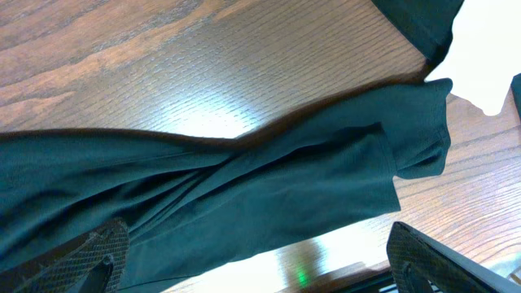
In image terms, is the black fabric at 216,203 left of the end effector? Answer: yes
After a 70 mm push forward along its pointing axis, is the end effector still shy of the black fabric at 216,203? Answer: yes
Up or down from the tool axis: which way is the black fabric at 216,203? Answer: down
